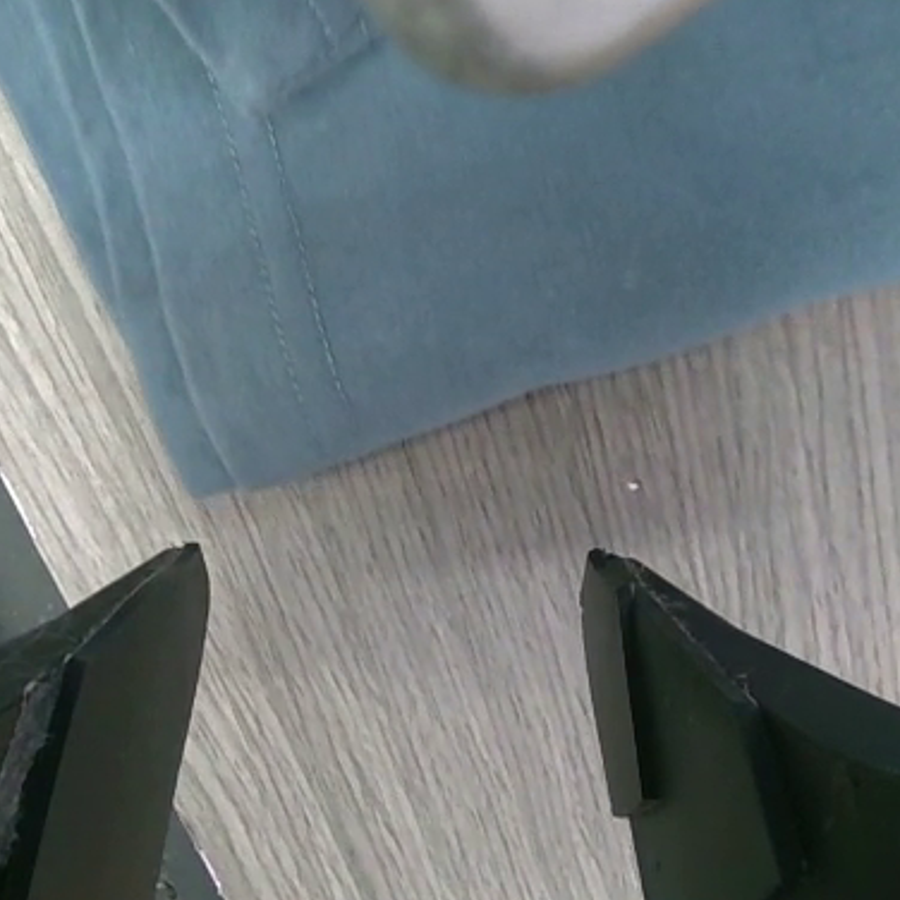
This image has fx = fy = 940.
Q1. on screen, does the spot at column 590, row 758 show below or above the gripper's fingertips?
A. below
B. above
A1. A

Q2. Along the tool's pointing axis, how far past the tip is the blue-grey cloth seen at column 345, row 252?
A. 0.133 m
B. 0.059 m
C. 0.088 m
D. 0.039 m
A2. D

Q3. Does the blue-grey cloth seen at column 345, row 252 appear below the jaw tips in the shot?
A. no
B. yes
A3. A

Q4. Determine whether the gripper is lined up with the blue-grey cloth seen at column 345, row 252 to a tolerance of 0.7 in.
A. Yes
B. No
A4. B

